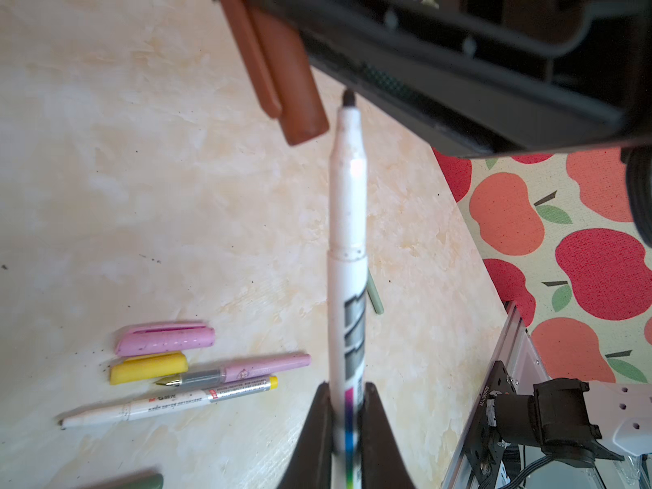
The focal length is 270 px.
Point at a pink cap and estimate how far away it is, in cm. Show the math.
Pixel: (164, 338)
Endpoints: (162, 322), (166, 352)
Size in pixels = √((166 - 162)² + (352 - 322)²) = 30 px
Real size ≈ 2.0 cm
Distance = focal length × real size / size in pixels = 270 × 2.0 / 30 = 18.0 cm
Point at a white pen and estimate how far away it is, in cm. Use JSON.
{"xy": [347, 236], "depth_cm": 6.3}
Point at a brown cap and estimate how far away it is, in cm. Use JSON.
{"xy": [294, 84], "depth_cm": 6.0}
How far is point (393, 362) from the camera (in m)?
0.340
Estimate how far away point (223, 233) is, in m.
0.250
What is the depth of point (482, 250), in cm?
69.3
